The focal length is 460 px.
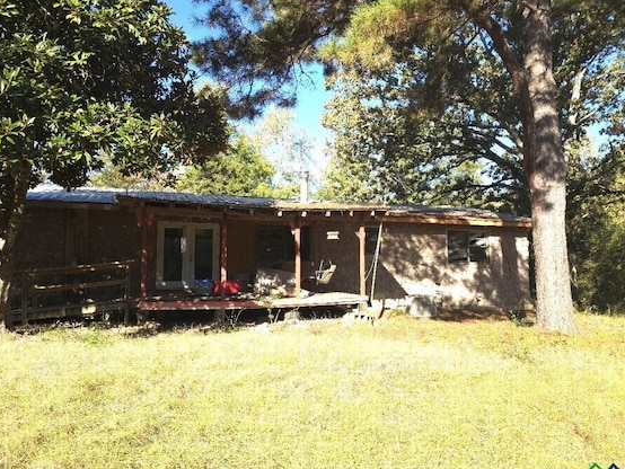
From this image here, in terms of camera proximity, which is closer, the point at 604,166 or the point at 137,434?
the point at 137,434

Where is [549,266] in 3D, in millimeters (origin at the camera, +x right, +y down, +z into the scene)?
(5218, 709, 9995)

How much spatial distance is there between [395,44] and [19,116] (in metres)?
6.72

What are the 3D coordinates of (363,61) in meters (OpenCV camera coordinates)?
(0.83, -2.79, 7.44)

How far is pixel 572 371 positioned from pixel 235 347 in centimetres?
497

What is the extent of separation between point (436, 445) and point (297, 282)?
685cm

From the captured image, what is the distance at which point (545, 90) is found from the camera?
10.1 m

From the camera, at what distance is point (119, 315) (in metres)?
10.9

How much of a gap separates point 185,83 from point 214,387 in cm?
635

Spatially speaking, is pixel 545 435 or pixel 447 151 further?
pixel 447 151

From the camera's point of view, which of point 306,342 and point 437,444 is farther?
point 306,342

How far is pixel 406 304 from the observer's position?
12791 millimetres

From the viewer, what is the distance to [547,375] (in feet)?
19.3

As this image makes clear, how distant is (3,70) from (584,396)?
818 cm

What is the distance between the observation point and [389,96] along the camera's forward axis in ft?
68.2

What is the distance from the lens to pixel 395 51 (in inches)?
391

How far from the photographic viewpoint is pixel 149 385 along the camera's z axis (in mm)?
5314

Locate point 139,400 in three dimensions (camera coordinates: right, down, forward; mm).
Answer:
(-1810, 1741, 4778)

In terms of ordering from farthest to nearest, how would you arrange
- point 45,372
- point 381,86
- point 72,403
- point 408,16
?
point 381,86
point 408,16
point 45,372
point 72,403

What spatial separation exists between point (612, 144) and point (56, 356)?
2008 cm

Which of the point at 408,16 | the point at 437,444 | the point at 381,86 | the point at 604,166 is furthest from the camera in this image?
the point at 381,86

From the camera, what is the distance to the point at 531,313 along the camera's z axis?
44.0 ft

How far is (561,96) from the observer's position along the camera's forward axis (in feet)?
59.5
